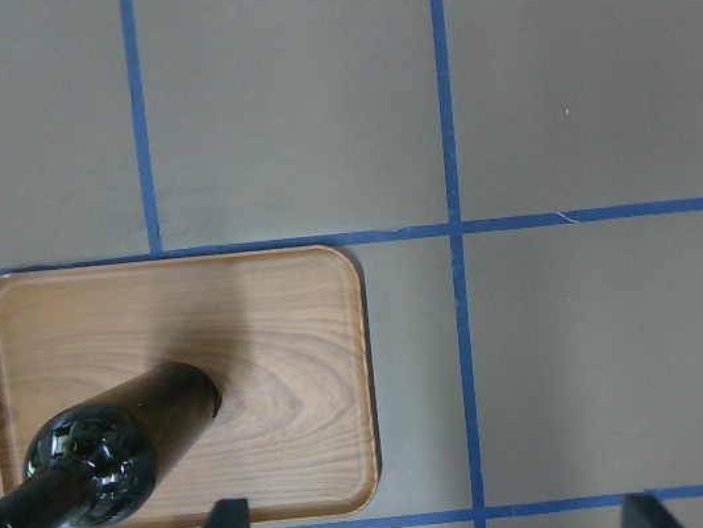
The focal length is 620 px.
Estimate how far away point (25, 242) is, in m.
0.50
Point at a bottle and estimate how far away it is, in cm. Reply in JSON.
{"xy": [98, 458], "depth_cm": 33.3}
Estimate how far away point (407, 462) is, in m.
0.52
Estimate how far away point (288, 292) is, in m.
0.50
